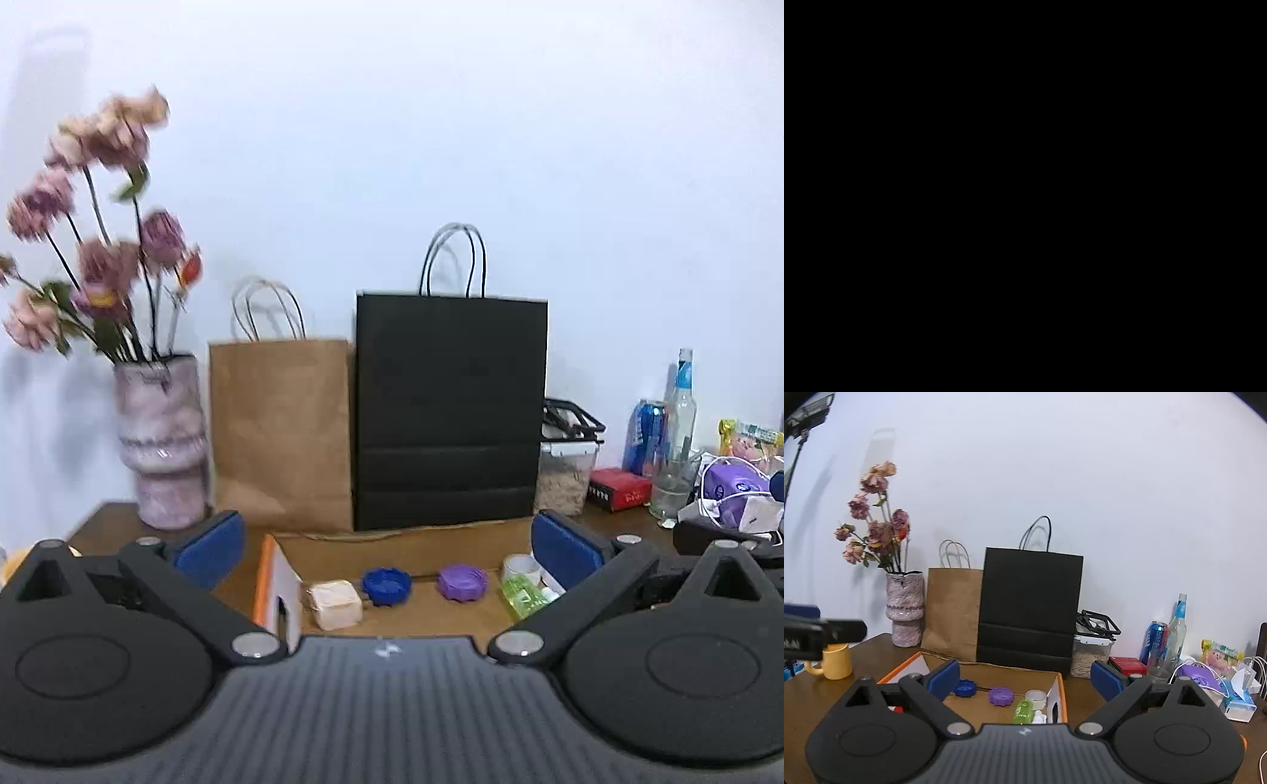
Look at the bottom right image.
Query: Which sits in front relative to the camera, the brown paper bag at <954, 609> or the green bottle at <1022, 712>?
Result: The green bottle.
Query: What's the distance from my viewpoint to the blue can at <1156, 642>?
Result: ~58.3 cm.
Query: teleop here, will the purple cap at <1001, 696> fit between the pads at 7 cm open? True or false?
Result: True.
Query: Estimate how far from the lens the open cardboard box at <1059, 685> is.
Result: ~41.8 cm.
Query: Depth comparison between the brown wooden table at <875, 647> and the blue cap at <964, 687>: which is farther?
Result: The brown wooden table.
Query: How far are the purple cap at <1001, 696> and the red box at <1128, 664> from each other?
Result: ~38.2 cm.
